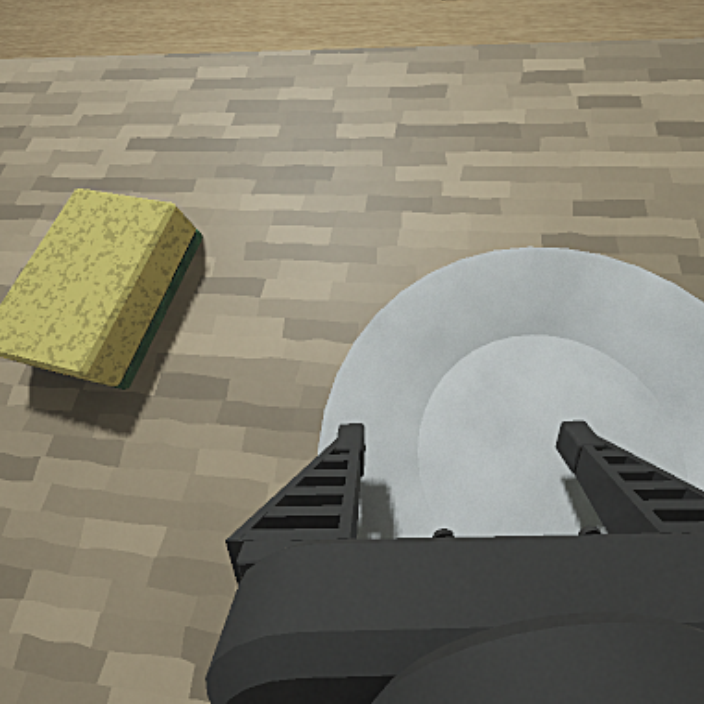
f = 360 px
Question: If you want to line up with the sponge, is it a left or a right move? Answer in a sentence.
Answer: The lateral correction needed for the sponge is to the left.

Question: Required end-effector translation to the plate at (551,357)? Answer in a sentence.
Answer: To touch the plate, the robot must shift its gripper 49 mm right, 15 mm up and 38 mm forward.

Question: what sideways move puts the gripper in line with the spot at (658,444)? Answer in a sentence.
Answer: The left-right offset of the spot at (658,444) with respect to the end effector is 87 mm right.

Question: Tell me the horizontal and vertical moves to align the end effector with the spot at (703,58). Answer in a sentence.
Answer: The horizontal and vertical correction to target the spot at (703,58) is 177 mm right and 163 mm up.

